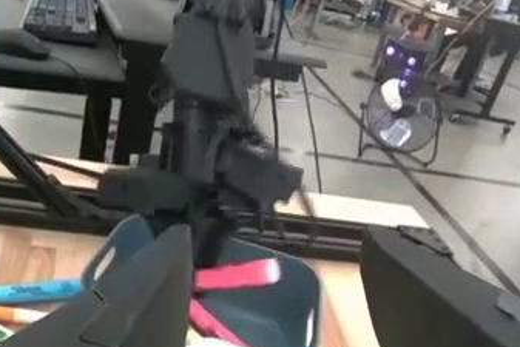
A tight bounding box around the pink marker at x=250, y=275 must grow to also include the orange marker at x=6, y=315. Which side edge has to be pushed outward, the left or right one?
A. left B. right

A. left

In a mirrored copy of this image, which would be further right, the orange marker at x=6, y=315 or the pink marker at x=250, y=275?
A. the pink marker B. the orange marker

B. the orange marker

